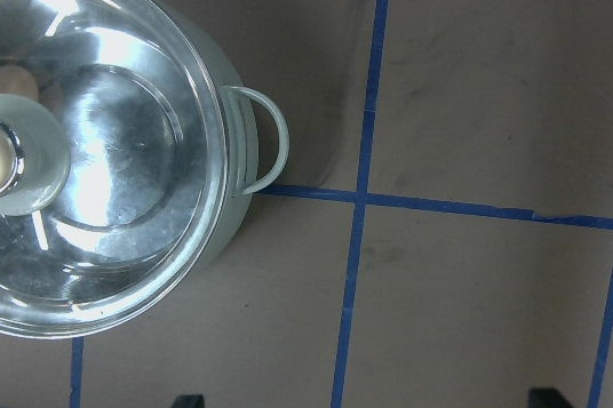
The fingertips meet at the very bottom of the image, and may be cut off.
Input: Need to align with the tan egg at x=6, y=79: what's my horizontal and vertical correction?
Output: About 0.242 m left and 0.125 m up.
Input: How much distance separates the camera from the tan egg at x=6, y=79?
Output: 0.384 m or so.
